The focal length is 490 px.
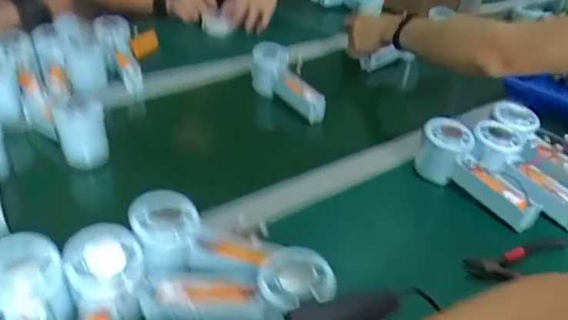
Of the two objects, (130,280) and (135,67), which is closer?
(130,280)

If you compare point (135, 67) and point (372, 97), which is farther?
point (372, 97)

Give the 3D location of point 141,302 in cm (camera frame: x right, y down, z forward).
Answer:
(-11.2, 11.2, 38.9)

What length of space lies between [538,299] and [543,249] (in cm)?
18.1

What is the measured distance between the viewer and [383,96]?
3.486 ft

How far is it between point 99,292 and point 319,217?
26.1cm

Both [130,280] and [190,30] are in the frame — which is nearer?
[130,280]

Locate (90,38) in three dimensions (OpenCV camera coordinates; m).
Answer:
(-0.290, -0.182, 0.741)

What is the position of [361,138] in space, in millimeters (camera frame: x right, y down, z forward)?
(186, -53, 1191)

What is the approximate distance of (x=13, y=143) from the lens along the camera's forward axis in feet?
2.15

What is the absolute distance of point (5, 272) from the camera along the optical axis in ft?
1.18

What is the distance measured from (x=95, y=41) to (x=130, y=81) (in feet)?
0.28

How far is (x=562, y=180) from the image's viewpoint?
0.57 metres

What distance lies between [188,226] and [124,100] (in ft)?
1.20

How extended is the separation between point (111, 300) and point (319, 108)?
0.39 metres

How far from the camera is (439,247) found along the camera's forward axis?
545 mm

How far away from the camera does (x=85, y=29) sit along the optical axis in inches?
29.32

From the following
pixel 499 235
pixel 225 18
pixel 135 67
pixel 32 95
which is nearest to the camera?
pixel 499 235

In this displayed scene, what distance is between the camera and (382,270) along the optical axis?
552 mm

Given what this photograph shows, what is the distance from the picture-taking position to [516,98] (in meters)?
0.82

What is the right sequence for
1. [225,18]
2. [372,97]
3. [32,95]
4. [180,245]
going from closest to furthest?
[180,245]
[32,95]
[225,18]
[372,97]

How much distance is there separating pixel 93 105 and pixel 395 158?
37.9 centimetres

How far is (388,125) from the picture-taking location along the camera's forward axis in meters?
1.20
